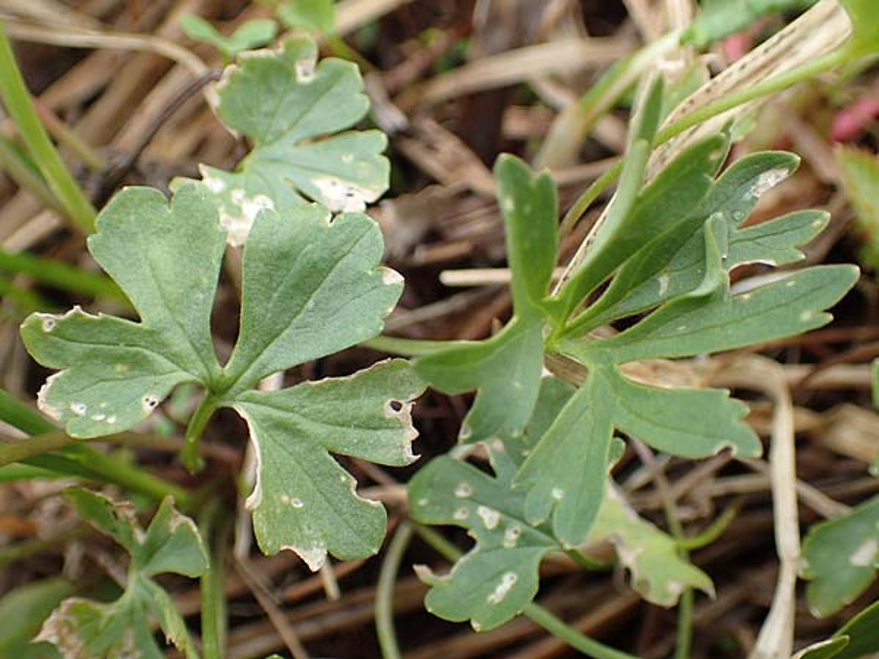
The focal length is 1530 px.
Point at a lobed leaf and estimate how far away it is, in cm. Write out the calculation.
Pixel: (523, 539)
Opposite edges: (412, 510), (708, 580)
Size in pixels = sqrt((708 - 412)^2 + (580 - 510)^2) = 304 px
Real size: about 2.7 cm
Distance = focal length * real size / size in pixels = 1530 * 2.7 / 304 = 13.6 cm
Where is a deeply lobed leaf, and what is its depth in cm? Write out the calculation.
Pixel: (295, 136)
Opposite edges: (242, 243), (309, 38)
Size in pixels = sqrt((309 - 242)^2 + (243 - 38)^2) = 216 px
Real size: about 2.0 cm
Distance = focal length * real size / size in pixels = 1530 * 2.0 / 216 = 14.2 cm
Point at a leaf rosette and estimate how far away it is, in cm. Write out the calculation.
Pixel: (277, 333)
Opposite edges: (90, 242), (400, 464)
Size in pixels = sqrt((400 - 90)^2 + (464 - 242)^2) = 381 px
Real size: about 3.0 cm
Distance = focal length * real size / size in pixels = 1530 * 3.0 / 381 = 12.0 cm
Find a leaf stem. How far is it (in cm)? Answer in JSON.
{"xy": [406, 346], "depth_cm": 13.3}
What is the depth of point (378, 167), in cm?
14.1
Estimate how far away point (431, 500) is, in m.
0.135
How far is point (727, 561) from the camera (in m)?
0.160
